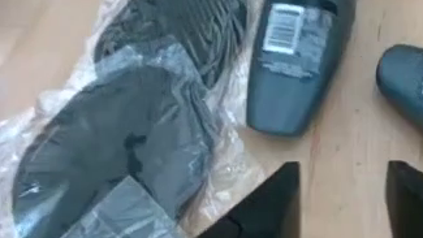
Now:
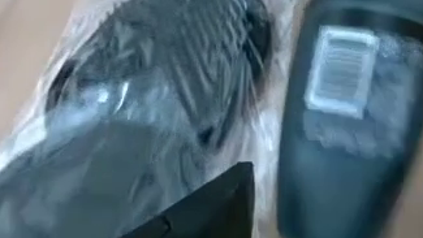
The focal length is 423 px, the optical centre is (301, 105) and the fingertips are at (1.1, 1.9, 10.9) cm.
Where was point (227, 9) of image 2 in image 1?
out of view
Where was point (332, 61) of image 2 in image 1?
[278, 23]
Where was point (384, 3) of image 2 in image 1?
out of view
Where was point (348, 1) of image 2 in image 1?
out of view
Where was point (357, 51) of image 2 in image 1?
[292, 17]
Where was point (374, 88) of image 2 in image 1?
[301, 38]
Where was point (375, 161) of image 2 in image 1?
[301, 78]
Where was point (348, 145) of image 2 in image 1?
[285, 69]
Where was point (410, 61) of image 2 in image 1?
[324, 23]
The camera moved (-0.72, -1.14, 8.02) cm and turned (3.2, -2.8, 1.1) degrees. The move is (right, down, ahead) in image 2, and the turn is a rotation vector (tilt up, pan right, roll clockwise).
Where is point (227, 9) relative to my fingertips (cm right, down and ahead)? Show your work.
Same point in image 1: out of view, so can't triangulate
Depth by eye ≈ 16.6 cm
Right of the camera = (x − centre x) × depth / focal length = (227 − 301) × 16.6 / 423 = -2.9 cm
Down from the camera = (y − centre y) × depth / focal length = (9 − 105) × 16.6 / 423 = -3.8 cm
Offset = (right, down, depth) − fingertips = (-2.9, -3.8, 16.6) − (1.1, 1.9, 10.9) = (-4.0, -5.7, 5.7) cm
Would closing now pinch that exact spot? no
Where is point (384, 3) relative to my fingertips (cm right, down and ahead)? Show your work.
Same point in image 1: out of view, so can't triangulate
Depth by eye ≈ 11.8 cm
Right of the camera = (x − centre x) × depth / focal length = (384 − 301) × 11.8 / 423 = 2.3 cm
Down from the camera = (y − centre y) × depth / focal length = (3 − 105) × 11.8 / 423 = -2.8 cm
Offset = (right, down, depth) − fingertips = (2.3, -2.8, 11.8) − (1.1, 1.9, 10.9) = (1.2, -4.7, 0.9) cm
Would closing now pinch that exact spot? no
